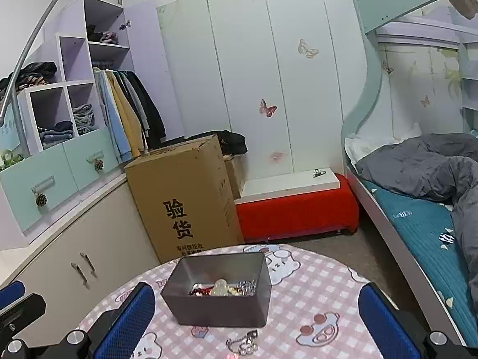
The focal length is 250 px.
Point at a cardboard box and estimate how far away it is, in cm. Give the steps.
Location: (234, 162)
Endpoints: (232, 155), (241, 195)
Apparent size = √((241 − 232)² + (195 − 155)²) = 41 px
Real size ≈ 26.9 cm
Distance = focal length × real size / apparent size = 250 × 26.9 / 41 = 164.0 cm
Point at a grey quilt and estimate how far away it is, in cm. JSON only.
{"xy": [423, 167], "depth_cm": 109.0}
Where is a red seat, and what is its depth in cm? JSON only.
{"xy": [332, 210], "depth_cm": 155.3}
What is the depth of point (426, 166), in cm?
107.8
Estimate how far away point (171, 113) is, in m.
1.597
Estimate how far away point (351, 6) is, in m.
1.222
